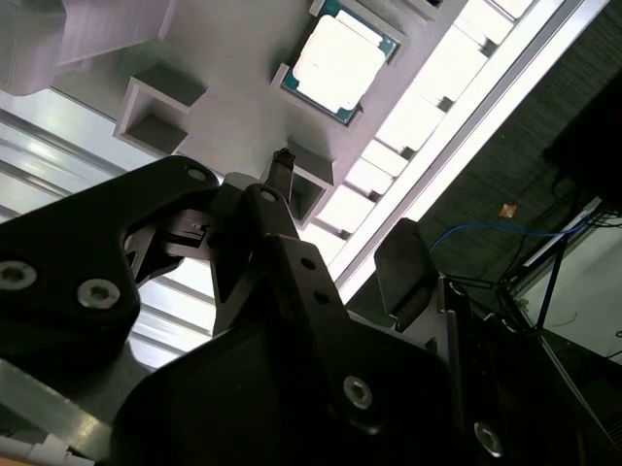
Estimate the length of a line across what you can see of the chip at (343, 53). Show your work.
Physical size ≈ 5.1 cm
Edges: (313, 102), (363, 21)
Apparent size = √((363 - 313)² + (102 - 21)²) = 95 px
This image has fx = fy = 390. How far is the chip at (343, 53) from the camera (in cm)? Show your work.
Depth = focal length × physical size / apparent size = 390 × 5.1 / 95 = 20.9 cm
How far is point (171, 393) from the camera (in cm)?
5.8
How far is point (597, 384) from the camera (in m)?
1.499
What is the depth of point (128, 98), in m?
0.204
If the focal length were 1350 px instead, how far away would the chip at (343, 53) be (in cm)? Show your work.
Depth = focal length × physical size / apparent size = 1350 × 5.1 / 95 = 72.5 cm
